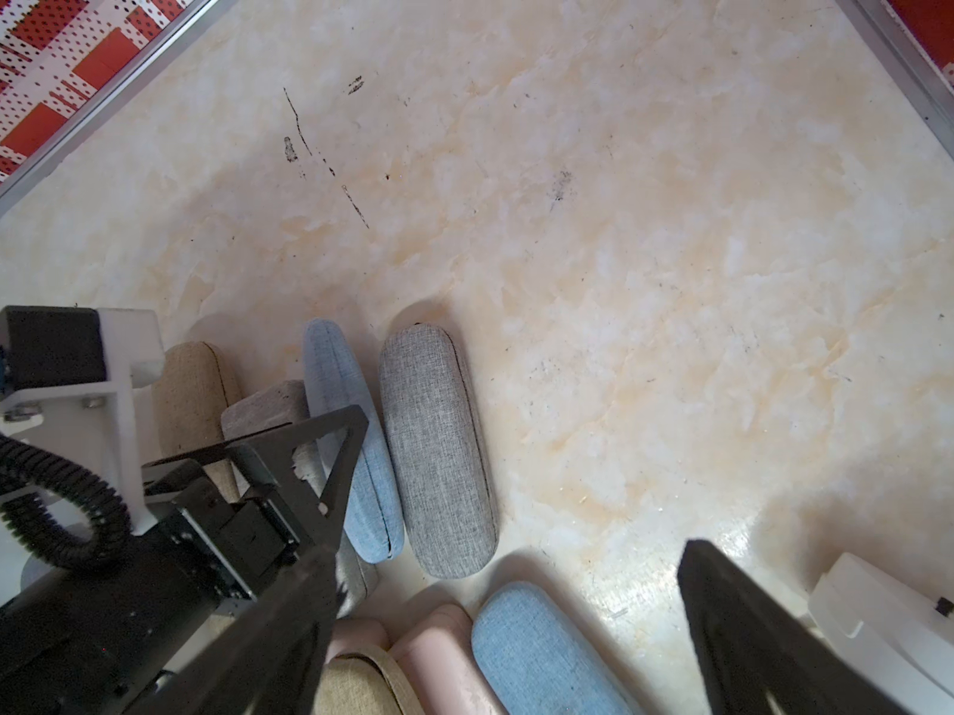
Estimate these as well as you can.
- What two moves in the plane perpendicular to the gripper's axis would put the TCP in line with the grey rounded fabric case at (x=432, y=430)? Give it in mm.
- Move the gripper 50 mm left and 75 mm down.
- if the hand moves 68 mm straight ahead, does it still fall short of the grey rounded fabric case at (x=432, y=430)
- Yes.
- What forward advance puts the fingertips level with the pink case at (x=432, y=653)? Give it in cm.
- It's 9.1 cm.
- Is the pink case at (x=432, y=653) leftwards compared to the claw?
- Yes.
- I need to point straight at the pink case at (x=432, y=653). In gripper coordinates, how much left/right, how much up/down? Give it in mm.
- The in-plane displacement from the gripper axis to the pink case at (x=432, y=653) amounts to 50 mm left and 198 mm down.
